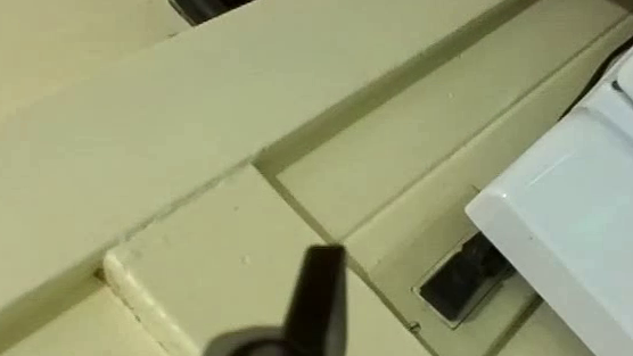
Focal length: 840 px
Find the real distance, not the image one, between the wall at (403, 107) and the surface at (329, 82). Answer in a sentence.

The distance of the wall at (403, 107) from the surface at (329, 82) is about 2.6 inches.

Find the real distance, not the image one, between the surface at (557, 345) and the surface at (468, 174). Answer in a sentence.

The distance of the surface at (557, 345) from the surface at (468, 174) is about 4.9 inches.

Find the real distance, not the image one, between the surface at (394, 74) and the surface at (384, 312). Answer in a sentence.

The distance of the surface at (394, 74) from the surface at (384, 312) is about 7.1 inches.

Find the real distance, not the image one, between the surface at (122, 286) and the surface at (485, 105). Answer in a sentence.

The distance of the surface at (122, 286) from the surface at (485, 105) is about 11.8 inches.

Tell me which of the wall at (403, 107) and the surface at (122, 286) is more distant from the lens. Answer in a sentence.

Comparing how far the wall at (403, 107) and the surface at (122, 286) are from the camera, the farther is the wall at (403, 107).

The surface at (485, 105) is how far from the camera? Answer in a sentence.

From the lens, the surface at (485, 105) is about 23.4 inches away.

ok so the surface at (384, 312) and the surface at (329, 82), which one is further away from the camera in this shot
Answer in a sentence.

Between the surface at (384, 312) and the surface at (329, 82), the object deeper in the scene is the surface at (329, 82).

